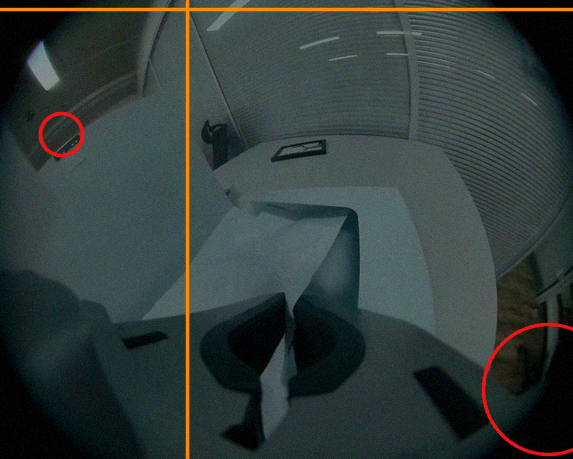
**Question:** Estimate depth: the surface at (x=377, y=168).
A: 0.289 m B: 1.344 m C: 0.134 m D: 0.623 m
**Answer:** A

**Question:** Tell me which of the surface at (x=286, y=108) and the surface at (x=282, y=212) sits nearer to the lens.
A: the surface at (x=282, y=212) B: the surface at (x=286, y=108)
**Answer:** A

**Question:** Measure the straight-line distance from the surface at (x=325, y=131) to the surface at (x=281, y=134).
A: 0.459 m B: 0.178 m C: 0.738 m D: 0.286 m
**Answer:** D

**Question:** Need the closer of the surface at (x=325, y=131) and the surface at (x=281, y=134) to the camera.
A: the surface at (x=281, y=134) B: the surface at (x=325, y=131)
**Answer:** B

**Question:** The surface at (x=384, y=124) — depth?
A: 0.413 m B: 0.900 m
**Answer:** A

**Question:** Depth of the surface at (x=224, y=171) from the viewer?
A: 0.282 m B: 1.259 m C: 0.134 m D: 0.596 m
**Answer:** D

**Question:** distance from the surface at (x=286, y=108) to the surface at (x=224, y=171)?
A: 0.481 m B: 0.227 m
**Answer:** A

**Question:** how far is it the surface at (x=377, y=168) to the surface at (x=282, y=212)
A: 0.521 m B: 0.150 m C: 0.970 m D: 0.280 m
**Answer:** D

